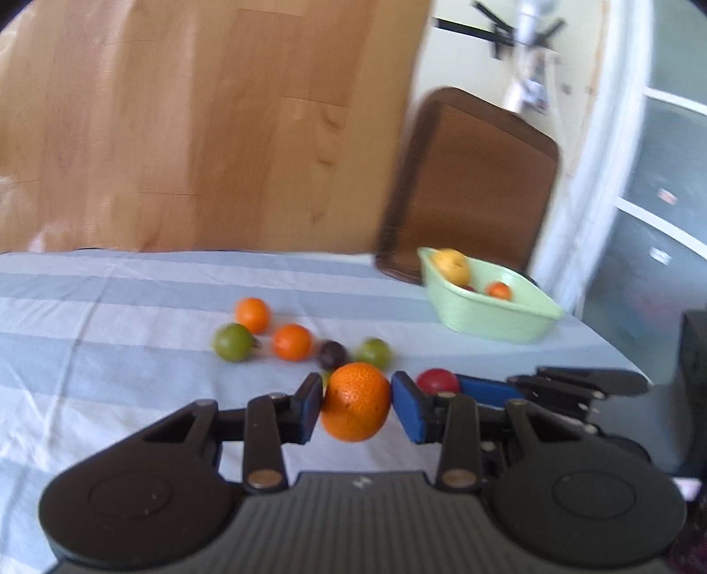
Does the width of the large orange exceed 2 inches?
No
